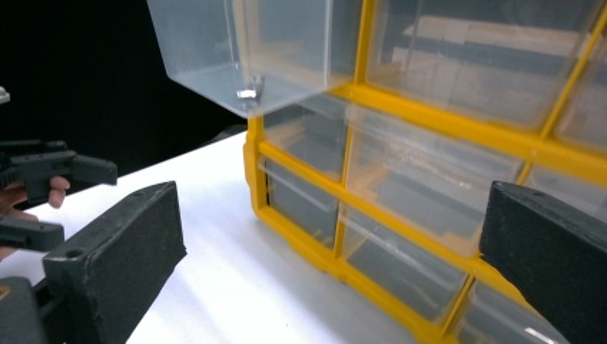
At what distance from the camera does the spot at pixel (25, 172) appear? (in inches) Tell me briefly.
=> It's about 11.0 inches away.
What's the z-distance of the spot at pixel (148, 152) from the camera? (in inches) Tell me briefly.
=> Around 60.1 inches.
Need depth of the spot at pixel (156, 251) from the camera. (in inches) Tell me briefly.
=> Its depth is about 3.1 inches.
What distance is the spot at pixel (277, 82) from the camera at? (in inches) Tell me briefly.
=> Estimated at 7.4 inches.
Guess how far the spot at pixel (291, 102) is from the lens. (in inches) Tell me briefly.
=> The camera is 8.0 inches from the spot at pixel (291, 102).
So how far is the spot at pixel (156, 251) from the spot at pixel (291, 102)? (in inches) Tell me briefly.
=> Estimated: 5.7 inches.
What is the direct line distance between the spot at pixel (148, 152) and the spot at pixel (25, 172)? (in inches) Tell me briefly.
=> Looks like 53.2 inches.
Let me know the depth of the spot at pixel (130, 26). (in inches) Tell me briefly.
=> Depth: 47.9 inches.
